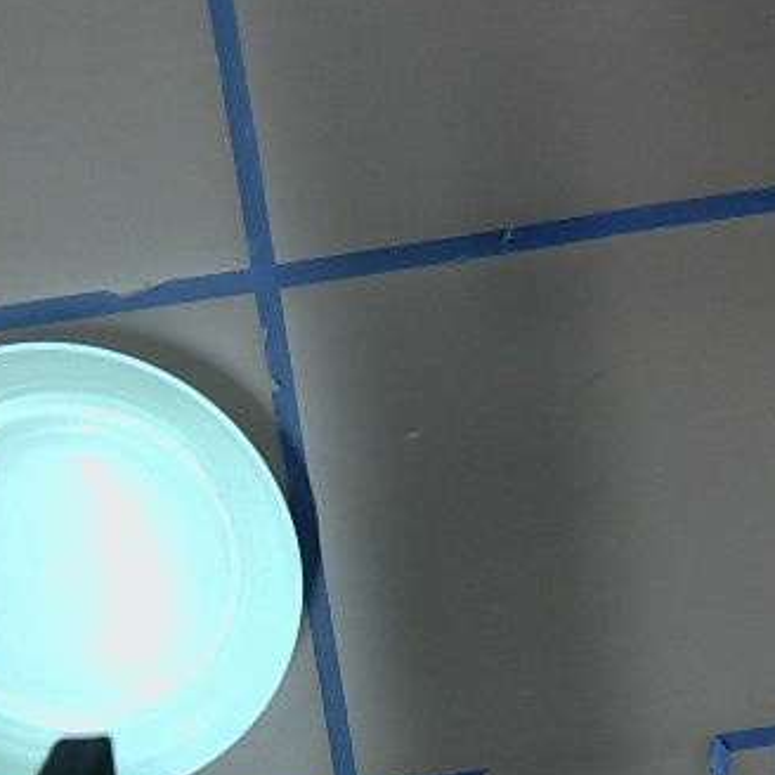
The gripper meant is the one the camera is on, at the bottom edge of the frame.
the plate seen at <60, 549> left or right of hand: left
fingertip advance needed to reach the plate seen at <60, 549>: 30.2 cm
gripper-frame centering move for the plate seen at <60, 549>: 14.8 cm left and 4.8 cm down
